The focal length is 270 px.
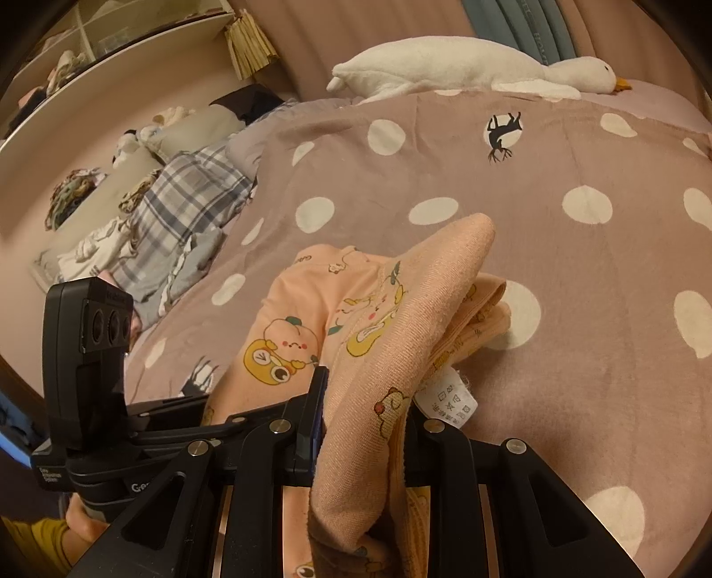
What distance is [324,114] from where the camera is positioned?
1.439 feet

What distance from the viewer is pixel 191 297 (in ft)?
1.491

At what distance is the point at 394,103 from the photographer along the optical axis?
1.267 ft

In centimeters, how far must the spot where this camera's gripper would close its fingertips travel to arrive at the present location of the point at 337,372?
3.1

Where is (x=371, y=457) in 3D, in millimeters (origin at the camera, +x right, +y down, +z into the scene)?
(5, 43, 70)

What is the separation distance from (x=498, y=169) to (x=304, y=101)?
1.392m

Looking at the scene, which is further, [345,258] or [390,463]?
[345,258]

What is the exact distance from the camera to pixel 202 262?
52.8cm

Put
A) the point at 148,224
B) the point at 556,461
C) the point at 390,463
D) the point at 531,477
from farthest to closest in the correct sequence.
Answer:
1. the point at 148,224
2. the point at 556,461
3. the point at 390,463
4. the point at 531,477

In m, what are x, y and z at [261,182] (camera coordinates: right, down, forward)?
(-0.215, -0.286, 0.564)

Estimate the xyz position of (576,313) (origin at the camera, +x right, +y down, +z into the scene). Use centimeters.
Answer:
(16.8, 0.5, 15.8)

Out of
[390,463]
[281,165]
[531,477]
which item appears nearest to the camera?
[531,477]

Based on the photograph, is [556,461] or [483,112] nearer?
[556,461]

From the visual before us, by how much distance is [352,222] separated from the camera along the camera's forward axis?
381mm

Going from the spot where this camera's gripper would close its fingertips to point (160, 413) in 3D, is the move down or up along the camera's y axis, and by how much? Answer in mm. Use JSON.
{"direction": "down", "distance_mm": 30}

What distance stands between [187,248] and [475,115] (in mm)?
704

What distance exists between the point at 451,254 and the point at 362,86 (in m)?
0.589

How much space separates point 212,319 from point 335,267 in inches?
10.58

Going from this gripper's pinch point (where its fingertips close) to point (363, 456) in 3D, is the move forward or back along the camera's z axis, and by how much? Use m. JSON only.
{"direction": "back", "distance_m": 0.060}

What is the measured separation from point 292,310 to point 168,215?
711 mm

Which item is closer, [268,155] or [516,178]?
[516,178]

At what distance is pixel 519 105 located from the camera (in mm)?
291

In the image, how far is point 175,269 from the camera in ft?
1.864

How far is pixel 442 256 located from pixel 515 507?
83 millimetres

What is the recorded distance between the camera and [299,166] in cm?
46.3

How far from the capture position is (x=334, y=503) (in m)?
0.064

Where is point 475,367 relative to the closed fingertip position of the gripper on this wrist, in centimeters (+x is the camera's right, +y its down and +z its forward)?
(8.1, 0.5, 4.3)
